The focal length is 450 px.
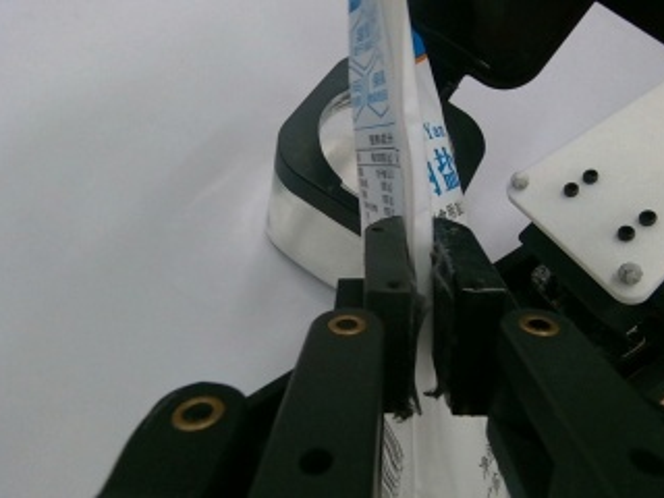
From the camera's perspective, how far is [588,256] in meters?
0.11

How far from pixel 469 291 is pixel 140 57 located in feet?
0.87

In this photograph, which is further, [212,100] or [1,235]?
[212,100]

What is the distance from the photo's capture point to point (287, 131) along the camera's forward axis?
17.3cm

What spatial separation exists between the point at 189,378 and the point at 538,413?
180 millimetres

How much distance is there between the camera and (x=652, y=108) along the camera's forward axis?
0.406 ft

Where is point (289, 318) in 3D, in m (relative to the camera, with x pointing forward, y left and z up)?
(0.228, 0.021, -0.035)

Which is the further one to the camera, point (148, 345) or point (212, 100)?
point (212, 100)

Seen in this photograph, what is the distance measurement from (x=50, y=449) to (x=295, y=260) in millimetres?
127

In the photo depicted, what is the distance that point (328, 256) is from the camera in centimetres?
20.8

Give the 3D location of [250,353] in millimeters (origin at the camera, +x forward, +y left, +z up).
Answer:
(218, 38, -50)

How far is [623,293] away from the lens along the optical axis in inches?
4.12

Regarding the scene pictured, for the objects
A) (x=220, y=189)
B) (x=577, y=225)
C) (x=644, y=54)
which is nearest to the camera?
(x=577, y=225)

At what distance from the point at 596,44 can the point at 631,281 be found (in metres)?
0.35

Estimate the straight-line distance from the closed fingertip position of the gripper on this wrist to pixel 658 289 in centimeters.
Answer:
6.8

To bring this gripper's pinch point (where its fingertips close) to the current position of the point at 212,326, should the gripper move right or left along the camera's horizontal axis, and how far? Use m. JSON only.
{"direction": "left", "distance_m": 0.075}

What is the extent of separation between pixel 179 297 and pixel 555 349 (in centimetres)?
18.9

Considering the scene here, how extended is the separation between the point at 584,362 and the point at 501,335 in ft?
0.04

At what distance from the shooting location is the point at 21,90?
25.0 cm

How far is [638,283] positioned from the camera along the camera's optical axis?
0.10 meters

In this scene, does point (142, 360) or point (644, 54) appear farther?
point (644, 54)

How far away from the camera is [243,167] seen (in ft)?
0.84

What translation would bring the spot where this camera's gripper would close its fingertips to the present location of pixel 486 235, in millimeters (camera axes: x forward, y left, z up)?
(158, -75, 10)

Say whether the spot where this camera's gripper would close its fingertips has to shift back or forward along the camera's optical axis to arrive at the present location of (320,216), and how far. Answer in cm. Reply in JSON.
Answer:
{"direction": "forward", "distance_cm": 7.1}

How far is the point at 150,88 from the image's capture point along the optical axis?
26.5 centimetres

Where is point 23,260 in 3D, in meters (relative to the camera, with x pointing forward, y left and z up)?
(0.216, 0.139, -0.005)

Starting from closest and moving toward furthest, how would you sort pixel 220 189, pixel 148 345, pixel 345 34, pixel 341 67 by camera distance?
pixel 341 67, pixel 148 345, pixel 220 189, pixel 345 34
